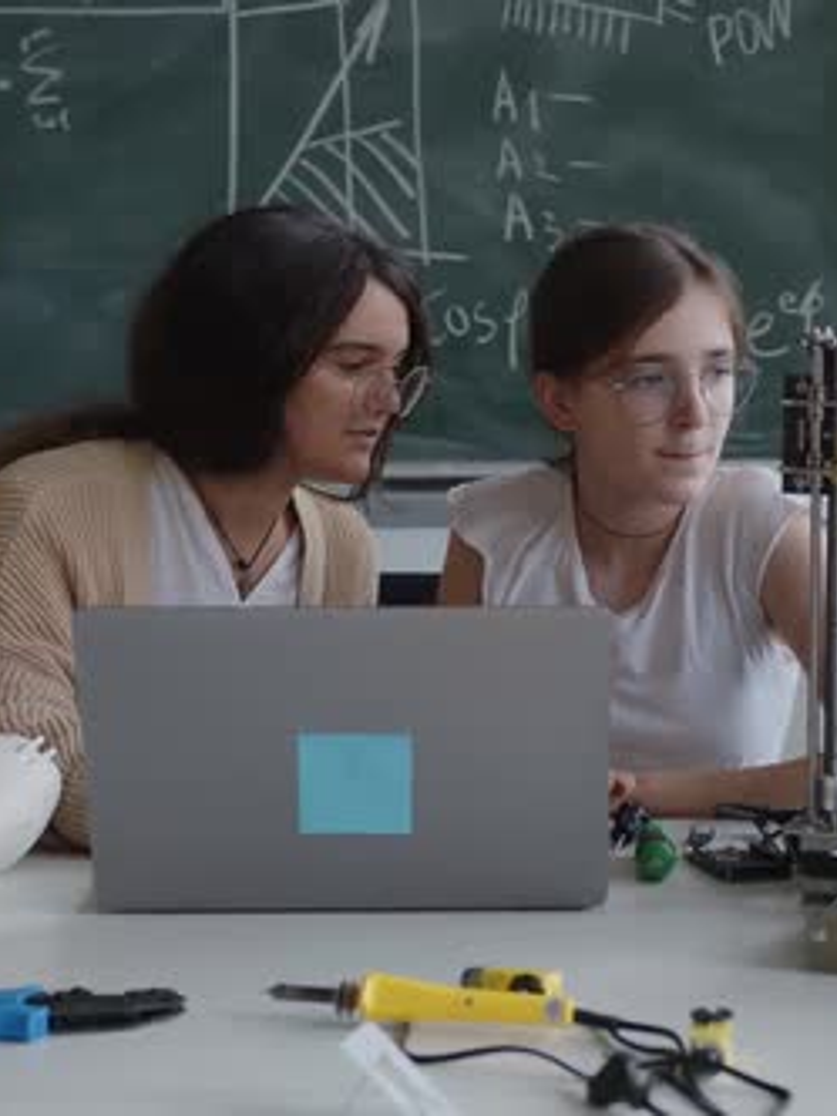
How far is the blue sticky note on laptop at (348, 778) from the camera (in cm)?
159.4
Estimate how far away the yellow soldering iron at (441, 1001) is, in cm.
138.6
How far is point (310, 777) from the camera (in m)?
1.588
